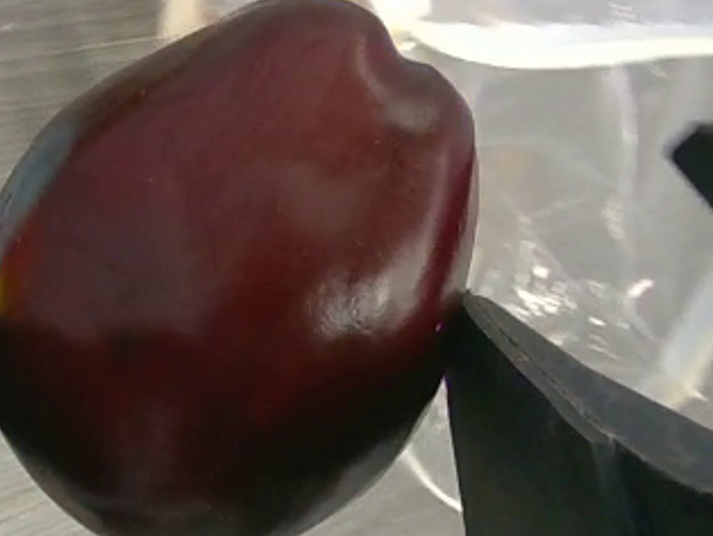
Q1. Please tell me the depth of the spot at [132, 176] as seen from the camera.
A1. 4.4 in

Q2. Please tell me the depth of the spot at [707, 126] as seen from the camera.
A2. 10.2 in

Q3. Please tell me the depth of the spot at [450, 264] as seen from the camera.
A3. 5.1 in

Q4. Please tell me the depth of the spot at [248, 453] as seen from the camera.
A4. 4.5 in

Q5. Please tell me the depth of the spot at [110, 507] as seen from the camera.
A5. 4.6 in

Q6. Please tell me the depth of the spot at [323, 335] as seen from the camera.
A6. 4.6 in

